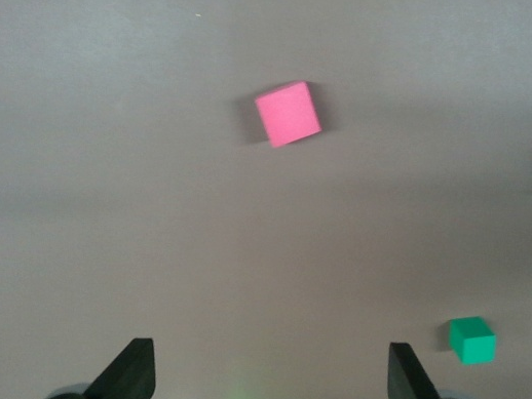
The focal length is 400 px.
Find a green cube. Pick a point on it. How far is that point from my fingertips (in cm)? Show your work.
Where the fingertips would meet: at (271, 363), depth ≈ 16.4 cm
Green cube: at (472, 340), depth ≈ 59.9 cm
Forward = object depth − fingertip depth = 59.9 − 16.4 = 43.5 cm
Right of the fingertips ≈ 27.7 cm
Down from the fingertips ≈ 12.9 cm
Straight-line distance = √(forward² + right² + down²) = √(43.5² + 27.7² + 12.9²) = 53.2 cm
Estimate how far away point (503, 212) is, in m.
0.583
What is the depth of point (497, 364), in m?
0.681
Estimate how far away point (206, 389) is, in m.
0.662
